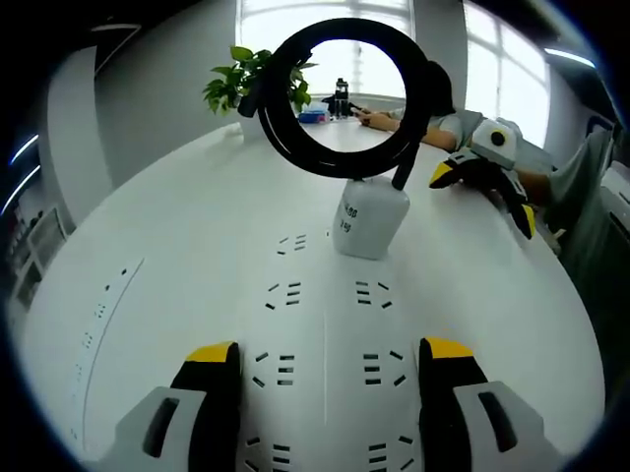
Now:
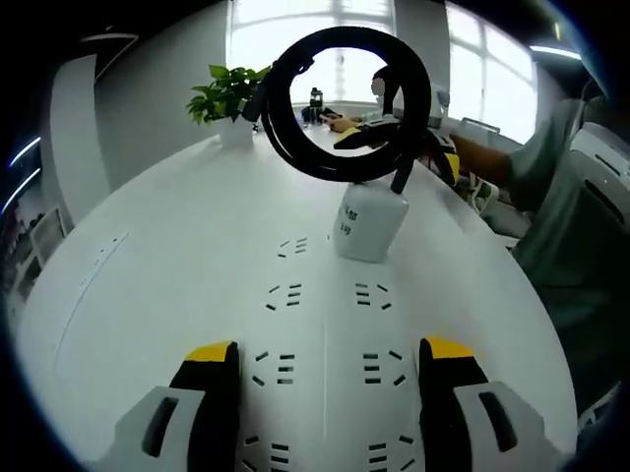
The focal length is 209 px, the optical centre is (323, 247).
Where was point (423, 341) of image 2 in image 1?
on the gripper
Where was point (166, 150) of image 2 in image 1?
[171, 143]
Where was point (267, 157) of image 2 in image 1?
hidden
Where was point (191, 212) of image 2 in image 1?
[244, 238]
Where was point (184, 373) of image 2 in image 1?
on the gripper
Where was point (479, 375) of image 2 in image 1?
on the gripper
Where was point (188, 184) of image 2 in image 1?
[218, 187]
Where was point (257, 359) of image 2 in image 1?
on the gripper
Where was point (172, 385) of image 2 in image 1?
on the gripper
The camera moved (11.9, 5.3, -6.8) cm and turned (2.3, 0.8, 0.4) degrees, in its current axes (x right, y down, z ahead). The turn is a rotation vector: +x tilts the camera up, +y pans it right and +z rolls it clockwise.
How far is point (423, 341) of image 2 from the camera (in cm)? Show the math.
Match in image 1: it moves with the camera, so can't triangulate
Estimated depth ~ 9.1 cm
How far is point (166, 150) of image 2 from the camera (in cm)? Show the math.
Match in image 1: (171, 143)
Lens distortion: too large to triangulate
Estimated depth ~ 182.6 cm
